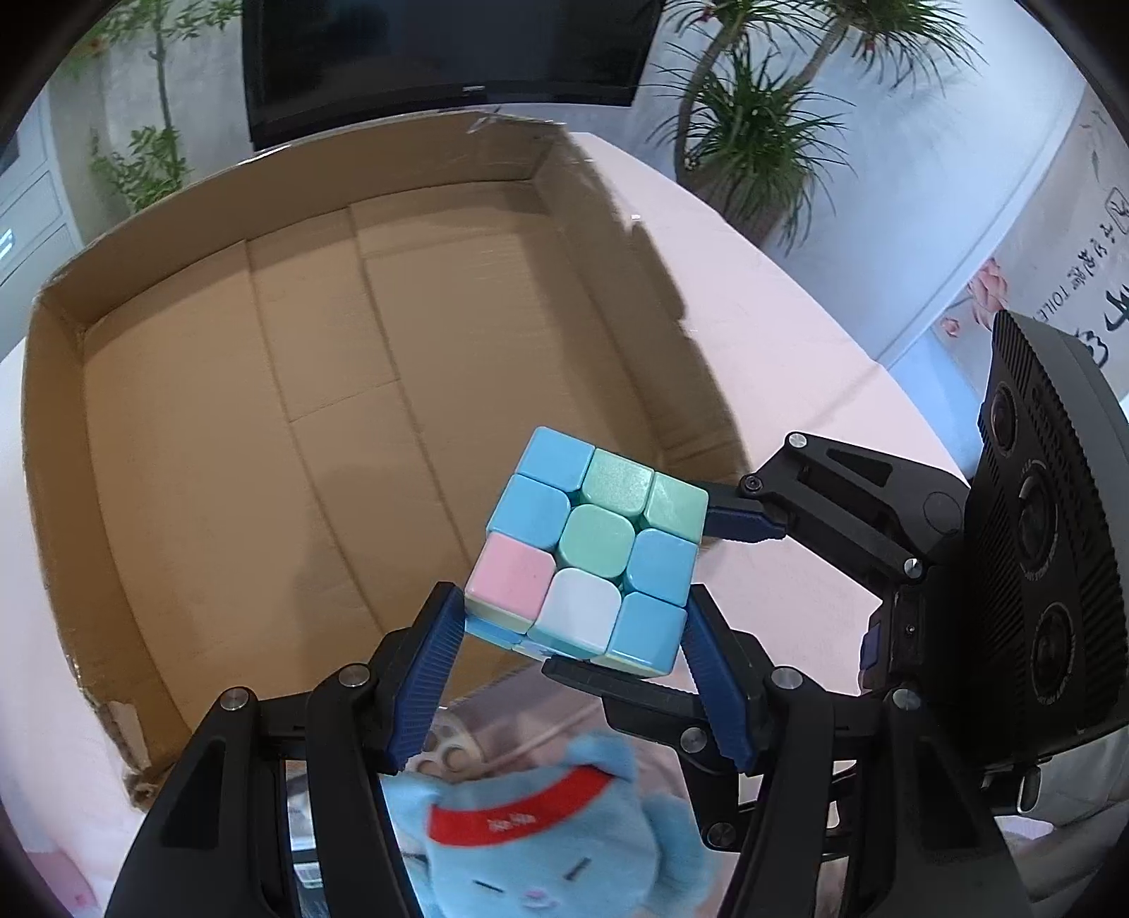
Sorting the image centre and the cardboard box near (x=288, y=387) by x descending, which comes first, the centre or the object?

The centre

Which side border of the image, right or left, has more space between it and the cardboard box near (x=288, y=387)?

Right

